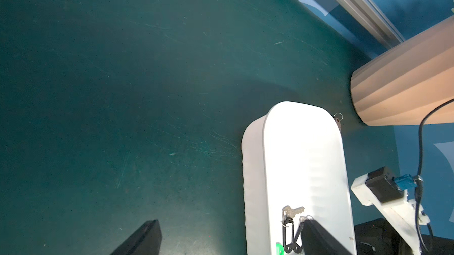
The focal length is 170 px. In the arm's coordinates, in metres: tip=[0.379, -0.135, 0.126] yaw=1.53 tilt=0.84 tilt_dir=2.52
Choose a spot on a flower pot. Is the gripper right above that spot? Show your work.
Flower pot: at (418, 74)
Going straight down, the gripper lands at: (179, 189)
Gap right in the picture ≈ 0.390 m
Gap up in the picture ≈ 0.171 m
Picture right, in the arm's axes = (cos(yaw), sin(yaw)) = (cos(1.53), sin(1.53)) = (0.041, 0.999)
Picture up, in the arm's axes = (-sin(yaw), cos(yaw)) = (-0.999, 0.041)
Move = gap right · picture right + gap up · picture up = 0.390 · (0.041, 0.999) + 0.171 · (-0.999, 0.041) = (-0.155, 0.397) m
Target = tip + move = (0.379, -0.135) + (-0.155, 0.397) = (0.224, 0.262) m
Length of the move = √((-0.155)² + 0.397²) = 0.426 m
Lined up (within 0.02 m)? 0.426 ≥ 0.02, so no
